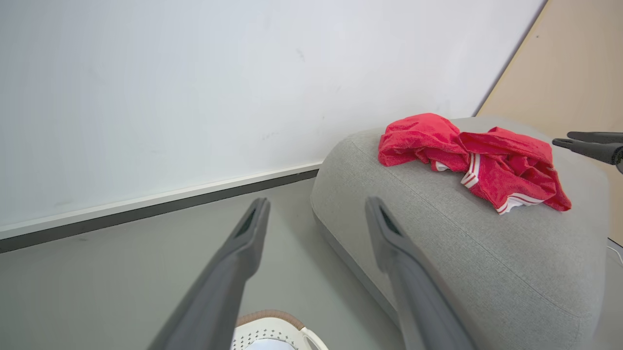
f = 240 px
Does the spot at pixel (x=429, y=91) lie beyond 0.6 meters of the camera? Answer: Yes
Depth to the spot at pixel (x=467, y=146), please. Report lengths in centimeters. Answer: About 42.3 centimeters from the camera.
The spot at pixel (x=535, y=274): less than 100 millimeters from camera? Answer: No
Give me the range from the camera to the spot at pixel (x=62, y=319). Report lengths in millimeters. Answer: Looks like 414 millimeters.
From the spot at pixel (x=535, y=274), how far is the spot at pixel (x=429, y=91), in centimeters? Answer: Around 91.3 centimeters.
